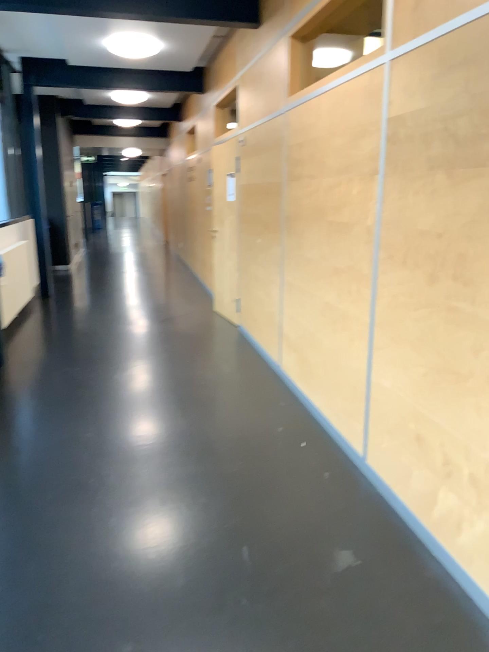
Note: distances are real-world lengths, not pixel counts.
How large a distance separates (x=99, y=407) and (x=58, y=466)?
0.82 meters

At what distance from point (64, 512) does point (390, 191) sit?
2.12 metres

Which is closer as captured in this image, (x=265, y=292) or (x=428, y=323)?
(x=428, y=323)

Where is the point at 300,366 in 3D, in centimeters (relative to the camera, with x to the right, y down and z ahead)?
(38, 32, 360)

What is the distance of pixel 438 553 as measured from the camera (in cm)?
217

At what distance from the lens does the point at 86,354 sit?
4949 mm

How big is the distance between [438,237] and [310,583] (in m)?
1.46

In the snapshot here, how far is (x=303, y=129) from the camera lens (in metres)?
3.68

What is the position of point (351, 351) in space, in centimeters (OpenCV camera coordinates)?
(58, 18, 291)

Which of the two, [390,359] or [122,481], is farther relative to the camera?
[122,481]

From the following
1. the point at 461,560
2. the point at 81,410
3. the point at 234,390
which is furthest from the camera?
the point at 234,390

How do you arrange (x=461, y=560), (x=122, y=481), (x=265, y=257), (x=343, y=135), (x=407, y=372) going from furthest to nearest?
(x=265, y=257) > (x=343, y=135) > (x=122, y=481) > (x=407, y=372) > (x=461, y=560)

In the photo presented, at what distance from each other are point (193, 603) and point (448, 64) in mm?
2216

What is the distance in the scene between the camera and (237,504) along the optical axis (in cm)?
262

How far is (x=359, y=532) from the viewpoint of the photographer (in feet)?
7.89

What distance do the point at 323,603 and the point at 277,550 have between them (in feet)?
1.10

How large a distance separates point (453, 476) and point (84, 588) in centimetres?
150

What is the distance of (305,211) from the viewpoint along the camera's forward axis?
3.55 meters

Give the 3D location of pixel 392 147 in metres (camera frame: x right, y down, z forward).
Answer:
(0.65, -0.75, 2.38)

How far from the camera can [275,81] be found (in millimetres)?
3910

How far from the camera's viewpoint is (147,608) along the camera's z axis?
196 cm

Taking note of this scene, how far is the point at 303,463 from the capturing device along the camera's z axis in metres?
3.03
